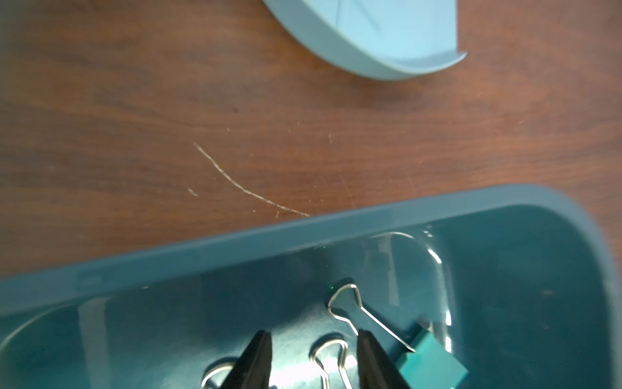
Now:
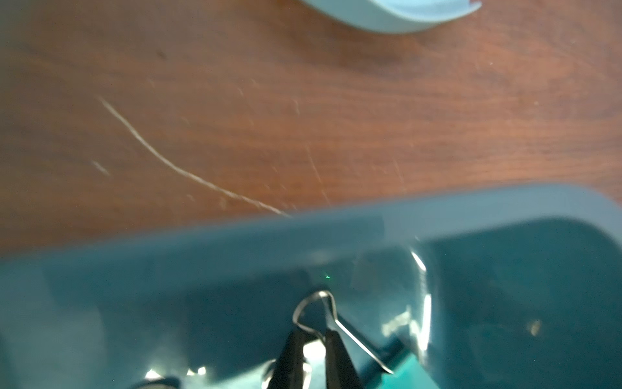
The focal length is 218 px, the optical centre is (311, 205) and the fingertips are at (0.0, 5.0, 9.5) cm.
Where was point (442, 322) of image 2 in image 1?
[457, 304]
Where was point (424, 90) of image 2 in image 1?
[427, 119]
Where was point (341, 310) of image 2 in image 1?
[366, 299]
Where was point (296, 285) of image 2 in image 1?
[328, 278]
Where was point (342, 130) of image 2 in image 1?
[365, 154]
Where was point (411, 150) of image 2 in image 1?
[420, 166]
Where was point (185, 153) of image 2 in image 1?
[251, 178]
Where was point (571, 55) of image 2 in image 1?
[545, 82]
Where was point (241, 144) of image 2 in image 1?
[290, 169]
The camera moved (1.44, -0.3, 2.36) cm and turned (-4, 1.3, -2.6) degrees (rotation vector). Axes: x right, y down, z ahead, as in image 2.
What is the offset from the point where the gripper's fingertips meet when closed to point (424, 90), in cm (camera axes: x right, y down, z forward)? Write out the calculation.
Match in image 1: (427, 119)
Lens distortion: small
Corrected for the turn = (427, 119) rotated by (4, -1.3, 2.6) degrees = (428, 107)
Shift in y = 107 - 90 = 17 px
Pixels from centre = 107 - 205 = -98 px
Depth = (focal length · move down - pixels from centre · move ahead) / shift = (218 · (-0.3) - (-98) · 2.36) / 17 = (-65.4 - (-231.28)) / 17 = 165.88 / 17 = 9.8 cm
Right of the camera ≈ 5.1 cm
Down from the camera ≈ -4.9 cm
From the fingertips = (right, down, depth) - fingertips = (5.1, -4.9, 9.8) - (0.0, 5.0, 9.5) = (5.1, -9.9, 0.3) cm
Between the fingers? no
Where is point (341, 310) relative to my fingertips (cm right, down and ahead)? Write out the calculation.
Match in image 1: (366, 299)
Lens distortion: small
Corrected for the turn = (366, 299) rotated by (4, -1.3, 2.6) degrees = (356, 283)
Shift in y = 283 - 310 = -27 px
Pixels from centre = 283 - 205 = 78 px
Depth = (focal length · move down - pixels from centre · move ahead) / shift = (218 · (-0.3) - 78 · 2.36) / (-27) = (-65.4 - 184.08) / (-27) = -249.48 / (-27) = 9.2 cm
Right of the camera ≈ 1.3 cm
Down from the camera ≈ 4.1 cm
From the fingertips = (right, down, depth) - fingertips = (1.3, 4.1, 9.2) - (0.0, 5.0, 9.5) = (1.3, -0.9, -0.3) cm
Between the fingers? yes
